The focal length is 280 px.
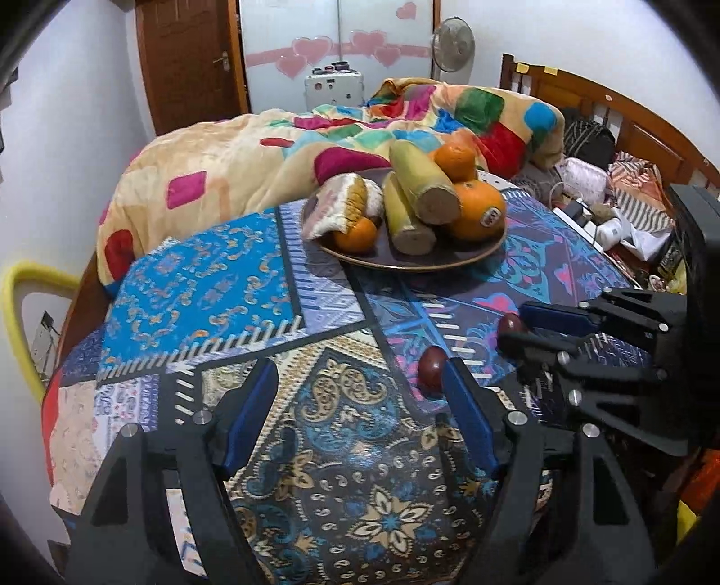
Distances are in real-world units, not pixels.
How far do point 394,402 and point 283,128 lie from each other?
791 millimetres

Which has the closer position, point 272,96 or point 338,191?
point 338,191

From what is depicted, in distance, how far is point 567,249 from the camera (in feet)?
0.748

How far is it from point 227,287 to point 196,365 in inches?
2.93

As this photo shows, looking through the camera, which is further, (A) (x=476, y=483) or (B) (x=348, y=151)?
(B) (x=348, y=151)

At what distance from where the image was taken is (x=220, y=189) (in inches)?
17.07

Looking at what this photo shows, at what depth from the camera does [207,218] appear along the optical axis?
1.376ft

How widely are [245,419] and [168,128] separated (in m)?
2.784

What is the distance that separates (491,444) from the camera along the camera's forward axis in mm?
64

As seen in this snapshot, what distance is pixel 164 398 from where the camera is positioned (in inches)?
5.53

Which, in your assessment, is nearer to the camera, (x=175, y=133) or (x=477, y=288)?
(x=477, y=288)

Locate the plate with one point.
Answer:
(405, 263)

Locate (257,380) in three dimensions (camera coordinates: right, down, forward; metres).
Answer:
(-0.039, 0.034, 0.094)

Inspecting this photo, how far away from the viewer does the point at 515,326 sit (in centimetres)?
15.3

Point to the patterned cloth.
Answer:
(216, 288)

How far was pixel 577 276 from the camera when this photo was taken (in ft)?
0.658

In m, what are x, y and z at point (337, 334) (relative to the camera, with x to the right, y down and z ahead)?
(-0.015, 0.028, 0.176)

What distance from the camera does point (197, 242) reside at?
0.259m

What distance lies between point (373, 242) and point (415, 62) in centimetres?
221.5
